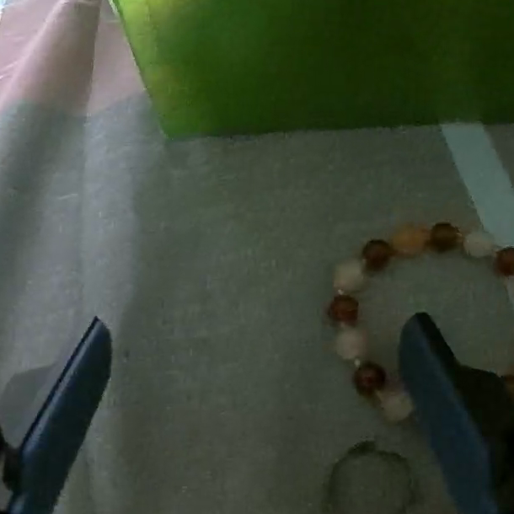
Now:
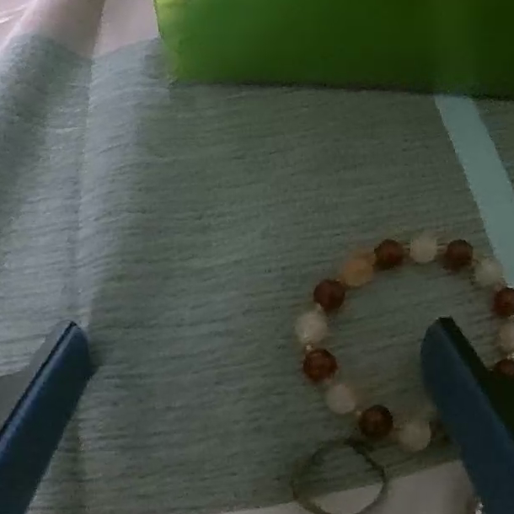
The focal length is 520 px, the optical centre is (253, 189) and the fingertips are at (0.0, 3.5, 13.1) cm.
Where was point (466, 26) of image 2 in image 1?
[462, 51]
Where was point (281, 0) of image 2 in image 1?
[263, 47]
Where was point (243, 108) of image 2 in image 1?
[239, 161]
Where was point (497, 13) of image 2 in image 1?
[493, 34]
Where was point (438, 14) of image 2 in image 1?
[430, 42]
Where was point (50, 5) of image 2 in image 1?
[37, 64]
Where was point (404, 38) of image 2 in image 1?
[398, 71]
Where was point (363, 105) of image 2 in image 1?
[364, 146]
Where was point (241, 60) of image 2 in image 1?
[232, 109]
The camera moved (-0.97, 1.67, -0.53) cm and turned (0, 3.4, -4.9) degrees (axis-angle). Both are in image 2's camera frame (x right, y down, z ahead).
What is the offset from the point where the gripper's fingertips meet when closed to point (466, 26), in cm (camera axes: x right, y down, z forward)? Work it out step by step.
Match in image 1: (462, 51)
Lens distortion: too large to triangulate
Depth ≈ 14.5 cm
Right of the camera ≈ 6.5 cm
Down from the camera ≈ -5.0 cm
From the fingertips = (right, down, depth) - fingertips = (6.5, -5.0, 14.5) - (0.0, 3.5, 13.1) = (6.5, -8.5, 1.4) cm
Between the fingers? no
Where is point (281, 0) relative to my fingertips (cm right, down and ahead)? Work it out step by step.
Match in image 1: (263, 47)
Lens distortion: too large to triangulate
Depth ≈ 14.3 cm
Right of the camera ≈ 0.8 cm
Down from the camera ≈ -5.5 cm
From the fingertips = (right, down, depth) - fingertips = (0.8, -5.5, 14.3) - (0.0, 3.5, 13.1) = (0.8, -9.0, 1.2) cm
Between the fingers? no
